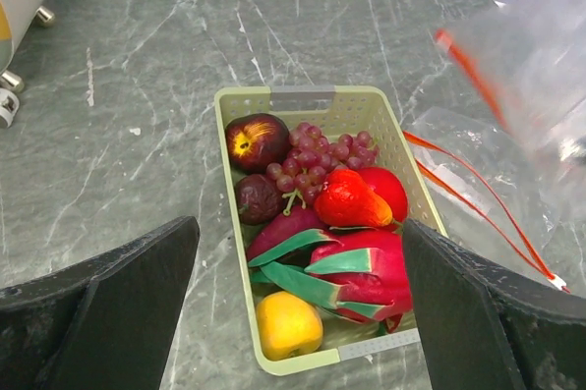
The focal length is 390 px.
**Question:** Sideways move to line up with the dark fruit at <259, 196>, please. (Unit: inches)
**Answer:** left by 2.3 in

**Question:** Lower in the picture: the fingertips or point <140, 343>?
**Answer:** point <140, 343>

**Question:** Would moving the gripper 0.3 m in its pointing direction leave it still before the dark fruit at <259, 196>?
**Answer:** no

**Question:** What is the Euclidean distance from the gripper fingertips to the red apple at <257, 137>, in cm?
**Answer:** about 27.6 cm

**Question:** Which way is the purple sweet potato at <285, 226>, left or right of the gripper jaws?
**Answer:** left

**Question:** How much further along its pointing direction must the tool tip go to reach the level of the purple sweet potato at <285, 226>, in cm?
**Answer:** about 13.4 cm

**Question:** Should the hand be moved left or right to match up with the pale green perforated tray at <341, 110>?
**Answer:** right

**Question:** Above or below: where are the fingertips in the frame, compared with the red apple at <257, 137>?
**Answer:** below

